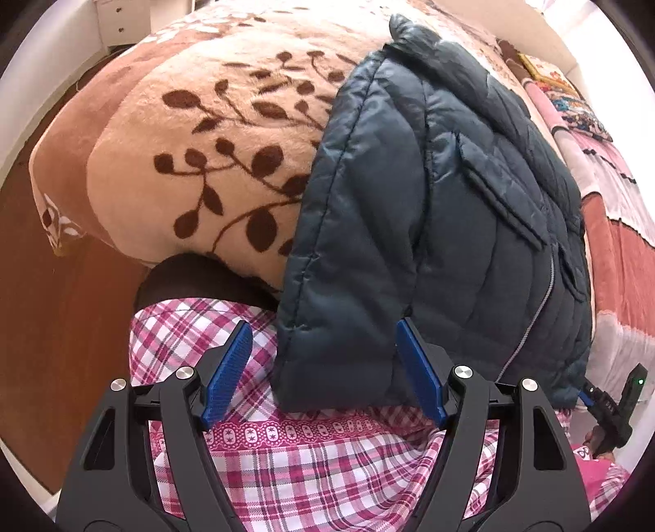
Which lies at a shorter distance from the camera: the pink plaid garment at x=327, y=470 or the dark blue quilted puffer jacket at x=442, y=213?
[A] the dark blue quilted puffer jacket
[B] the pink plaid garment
B
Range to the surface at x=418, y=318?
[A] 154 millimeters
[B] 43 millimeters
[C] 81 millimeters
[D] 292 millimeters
A
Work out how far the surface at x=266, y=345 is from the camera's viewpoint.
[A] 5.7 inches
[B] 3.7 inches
A
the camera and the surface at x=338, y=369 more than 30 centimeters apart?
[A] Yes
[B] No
B
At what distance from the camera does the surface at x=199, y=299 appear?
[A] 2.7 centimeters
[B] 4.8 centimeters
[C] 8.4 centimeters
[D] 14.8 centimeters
D
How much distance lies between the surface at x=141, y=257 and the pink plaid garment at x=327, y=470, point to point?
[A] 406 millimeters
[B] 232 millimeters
B
